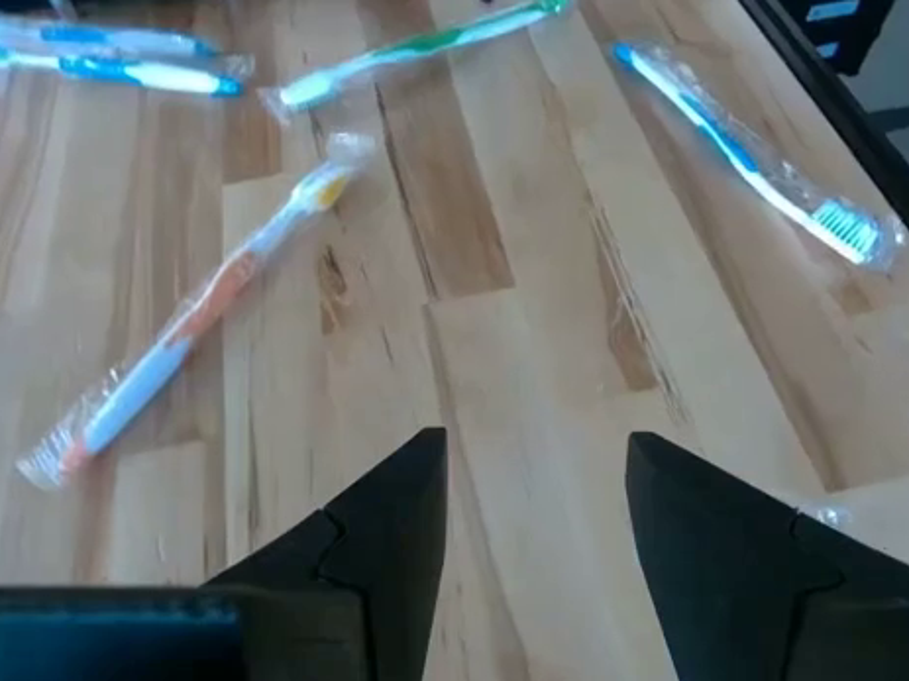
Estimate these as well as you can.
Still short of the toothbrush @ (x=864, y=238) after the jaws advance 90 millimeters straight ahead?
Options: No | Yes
Yes
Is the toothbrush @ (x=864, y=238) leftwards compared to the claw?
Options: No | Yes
No
